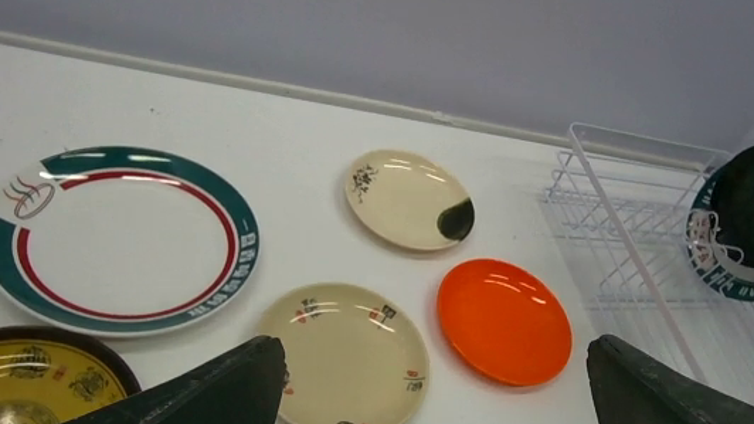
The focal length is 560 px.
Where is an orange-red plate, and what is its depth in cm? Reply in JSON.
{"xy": [505, 324], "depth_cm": 56.9}
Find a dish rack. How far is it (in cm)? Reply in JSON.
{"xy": [621, 190], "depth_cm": 82.8}
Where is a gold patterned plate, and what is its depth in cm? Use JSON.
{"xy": [61, 375], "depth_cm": 37.5}
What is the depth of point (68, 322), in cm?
38.6
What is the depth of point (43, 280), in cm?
40.5
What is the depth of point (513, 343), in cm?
55.8
